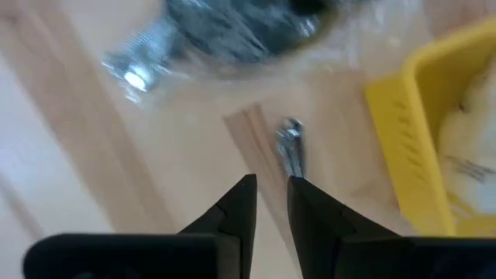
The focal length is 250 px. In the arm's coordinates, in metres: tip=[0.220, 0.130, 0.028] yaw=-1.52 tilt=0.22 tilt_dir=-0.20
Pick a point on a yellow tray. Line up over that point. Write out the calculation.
Yellow tray: at (412, 97)
Spot straight below the gripper: (262, 160)
Error right in the picture ≈ 0.053 m
Error up in the picture ≈ 0.036 m
Picture right, in the arm's axes = (cos(yaw), sin(yaw)) = (cos(-1.52), sin(-1.52)) = (0.051, -0.999)
Picture up, in the arm's axes = (-sin(yaw), cos(yaw)) = (0.999, 0.051)
Move = error right × picture right + error up × picture up = 0.053 × (0.051, -0.999) + 0.036 × (0.999, 0.051) = (0.039, -0.051) m
Target = tip + move = (0.220, 0.130) + (0.039, -0.051) = (0.259, 0.079) m
Distance to move = √(0.039² + (-0.051)²) = 0.064 m
Lined up to begin with (within 0.02 m)? 0.064 ≥ 0.02, so no
